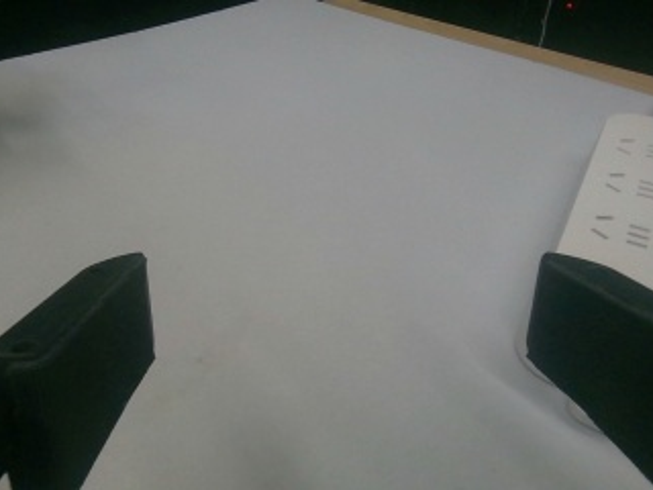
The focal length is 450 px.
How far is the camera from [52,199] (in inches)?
10.97

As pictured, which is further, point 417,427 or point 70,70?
point 70,70

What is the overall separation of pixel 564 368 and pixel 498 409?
0.331ft

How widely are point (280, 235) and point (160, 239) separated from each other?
0.228 ft

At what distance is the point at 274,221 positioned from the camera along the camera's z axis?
263 millimetres

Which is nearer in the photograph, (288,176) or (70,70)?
(288,176)

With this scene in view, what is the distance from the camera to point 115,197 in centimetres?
28.1

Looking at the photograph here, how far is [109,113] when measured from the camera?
0.37 meters

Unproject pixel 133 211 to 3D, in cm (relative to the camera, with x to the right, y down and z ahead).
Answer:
(-12.1, -2.1, 27.0)

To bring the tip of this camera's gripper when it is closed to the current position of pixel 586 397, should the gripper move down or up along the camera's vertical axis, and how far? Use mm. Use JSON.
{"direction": "down", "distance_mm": 21}

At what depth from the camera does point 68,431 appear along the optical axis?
0.06 m

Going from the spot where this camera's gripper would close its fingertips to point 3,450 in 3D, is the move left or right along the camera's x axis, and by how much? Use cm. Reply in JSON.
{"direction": "left", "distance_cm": 4.2}

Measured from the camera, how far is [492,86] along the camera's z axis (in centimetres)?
40.1

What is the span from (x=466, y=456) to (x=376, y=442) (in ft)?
0.10

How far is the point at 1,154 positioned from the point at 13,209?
0.09 m

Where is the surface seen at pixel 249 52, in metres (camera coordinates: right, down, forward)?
(-0.085, -0.214, 0.485)

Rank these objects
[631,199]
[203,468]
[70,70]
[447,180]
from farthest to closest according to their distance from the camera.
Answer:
1. [70,70]
2. [447,180]
3. [631,199]
4. [203,468]

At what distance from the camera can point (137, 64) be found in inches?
18.20

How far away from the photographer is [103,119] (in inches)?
14.35

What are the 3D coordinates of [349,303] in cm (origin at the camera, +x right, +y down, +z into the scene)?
(1.1, 2.8, 21.7)

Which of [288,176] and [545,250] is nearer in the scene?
[545,250]

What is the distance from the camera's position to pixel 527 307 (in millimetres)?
216

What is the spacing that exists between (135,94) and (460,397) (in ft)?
1.24

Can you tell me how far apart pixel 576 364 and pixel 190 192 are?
248 mm

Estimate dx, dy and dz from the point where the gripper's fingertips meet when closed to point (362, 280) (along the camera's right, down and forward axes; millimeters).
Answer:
(18, 12, 115)

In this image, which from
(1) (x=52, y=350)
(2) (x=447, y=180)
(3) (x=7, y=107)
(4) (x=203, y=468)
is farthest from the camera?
(3) (x=7, y=107)

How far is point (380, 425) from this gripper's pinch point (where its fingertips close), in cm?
8.8
